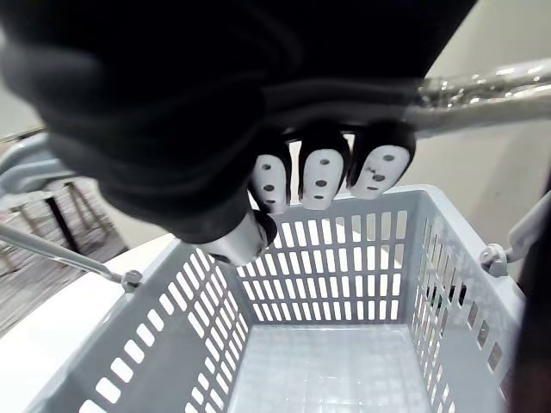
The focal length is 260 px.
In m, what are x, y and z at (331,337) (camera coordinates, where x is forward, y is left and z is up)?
(0.329, -0.079, -0.153)

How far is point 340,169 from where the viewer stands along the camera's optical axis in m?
0.08

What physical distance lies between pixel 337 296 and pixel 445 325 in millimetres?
139

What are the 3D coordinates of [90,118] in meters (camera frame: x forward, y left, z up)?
(0.046, 0.032, 0.018)

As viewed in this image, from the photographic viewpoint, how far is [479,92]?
0.06 m

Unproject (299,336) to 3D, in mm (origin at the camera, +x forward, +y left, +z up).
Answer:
(339, -40, -157)

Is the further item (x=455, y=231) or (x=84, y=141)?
(x=455, y=231)

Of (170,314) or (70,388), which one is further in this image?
(170,314)

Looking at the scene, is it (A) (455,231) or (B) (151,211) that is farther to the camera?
(A) (455,231)

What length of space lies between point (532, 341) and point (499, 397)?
35 millimetres

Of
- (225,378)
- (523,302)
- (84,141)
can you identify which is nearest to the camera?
(84,141)

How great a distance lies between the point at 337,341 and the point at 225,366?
139 millimetres

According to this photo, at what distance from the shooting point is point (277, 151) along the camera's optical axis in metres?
0.07

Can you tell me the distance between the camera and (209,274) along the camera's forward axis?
11.46 inches

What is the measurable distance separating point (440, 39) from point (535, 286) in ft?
0.43

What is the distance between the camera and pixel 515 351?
0.10 m

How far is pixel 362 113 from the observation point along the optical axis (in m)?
0.07

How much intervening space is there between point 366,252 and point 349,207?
0.190ft

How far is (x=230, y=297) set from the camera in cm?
32.2

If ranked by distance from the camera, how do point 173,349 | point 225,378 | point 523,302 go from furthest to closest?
point 225,378 > point 173,349 > point 523,302

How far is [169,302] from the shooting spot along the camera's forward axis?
0.753 feet

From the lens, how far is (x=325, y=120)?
2.87 inches

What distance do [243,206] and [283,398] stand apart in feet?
0.96
